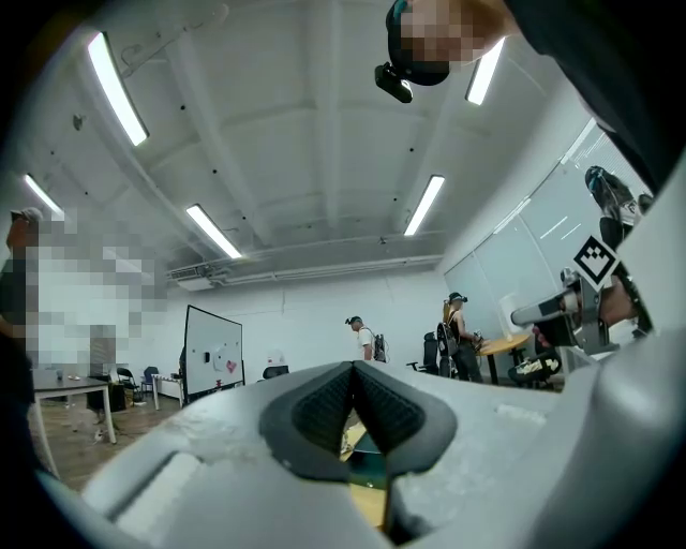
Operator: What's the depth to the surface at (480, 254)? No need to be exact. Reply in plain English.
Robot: Close to 2.3 m.
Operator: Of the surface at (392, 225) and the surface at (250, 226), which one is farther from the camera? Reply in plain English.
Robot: The surface at (392, 225) is more distant.
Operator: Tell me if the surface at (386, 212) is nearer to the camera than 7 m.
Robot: Yep
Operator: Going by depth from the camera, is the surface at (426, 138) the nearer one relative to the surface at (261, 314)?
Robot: Yep
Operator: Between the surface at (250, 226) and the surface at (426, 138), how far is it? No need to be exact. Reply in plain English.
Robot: Estimated: 3.3 m.
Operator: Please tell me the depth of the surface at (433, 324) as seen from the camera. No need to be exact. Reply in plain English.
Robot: The depth is 3.1 m.
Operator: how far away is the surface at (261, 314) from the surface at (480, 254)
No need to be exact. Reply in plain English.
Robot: approx 4.3 m
